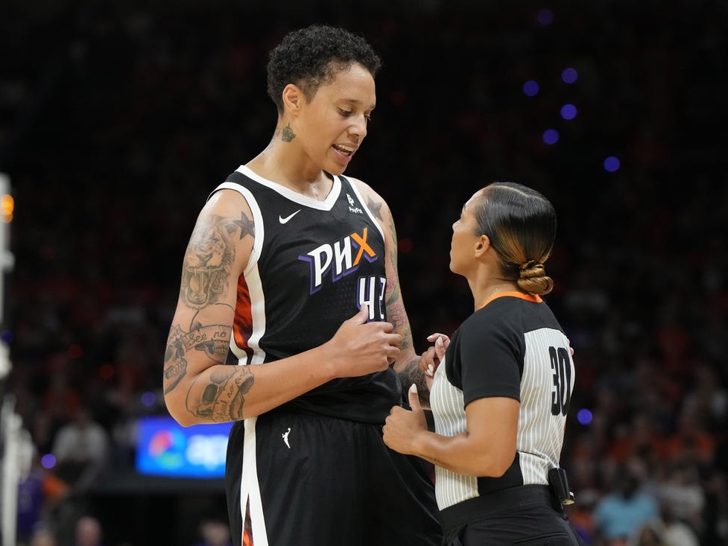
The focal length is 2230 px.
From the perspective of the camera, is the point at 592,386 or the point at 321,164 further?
the point at 592,386

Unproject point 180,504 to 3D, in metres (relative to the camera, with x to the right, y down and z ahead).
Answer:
(-1.75, 2.21, 21.26)

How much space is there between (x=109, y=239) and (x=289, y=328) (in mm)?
22967

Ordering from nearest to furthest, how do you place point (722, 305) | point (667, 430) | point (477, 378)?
point (477, 378), point (667, 430), point (722, 305)

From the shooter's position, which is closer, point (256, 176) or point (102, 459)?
point (256, 176)

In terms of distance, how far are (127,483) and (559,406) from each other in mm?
14815

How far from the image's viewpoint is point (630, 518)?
1750cm

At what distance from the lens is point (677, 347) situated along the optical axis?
22.6 m

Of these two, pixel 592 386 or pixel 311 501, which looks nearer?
pixel 311 501

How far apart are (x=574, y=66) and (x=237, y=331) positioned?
73.6 feet

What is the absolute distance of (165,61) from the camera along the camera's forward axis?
3187cm

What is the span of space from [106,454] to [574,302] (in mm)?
5890

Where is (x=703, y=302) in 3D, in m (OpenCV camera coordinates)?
(3.64, 0.31, 23.85)

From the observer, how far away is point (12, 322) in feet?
87.2

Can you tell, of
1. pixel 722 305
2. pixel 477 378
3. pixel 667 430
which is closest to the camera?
pixel 477 378

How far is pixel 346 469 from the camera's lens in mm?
6137

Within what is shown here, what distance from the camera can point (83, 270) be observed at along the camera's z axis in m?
27.9

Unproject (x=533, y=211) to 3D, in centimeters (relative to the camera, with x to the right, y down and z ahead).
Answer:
(44, -16, 577)

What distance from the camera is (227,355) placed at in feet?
21.0

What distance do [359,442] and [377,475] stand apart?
0.12m

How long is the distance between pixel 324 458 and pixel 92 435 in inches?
608

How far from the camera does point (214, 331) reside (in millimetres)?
5945

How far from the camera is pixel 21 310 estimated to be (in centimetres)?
2658
